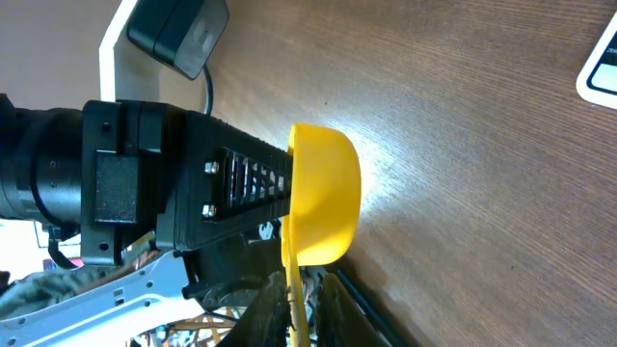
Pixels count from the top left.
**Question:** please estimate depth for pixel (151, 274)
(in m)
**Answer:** Somewhere near 0.32 m.

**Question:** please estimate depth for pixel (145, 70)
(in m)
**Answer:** Somewhere near 0.17 m.

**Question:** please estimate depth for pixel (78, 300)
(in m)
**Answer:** Somewhere near 0.30 m.

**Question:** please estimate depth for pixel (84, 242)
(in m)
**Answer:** Somewhere near 0.12 m.

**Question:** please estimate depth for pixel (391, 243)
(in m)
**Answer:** Somewhere near 0.33 m.

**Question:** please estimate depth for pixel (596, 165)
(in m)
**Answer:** Somewhere near 0.20 m.

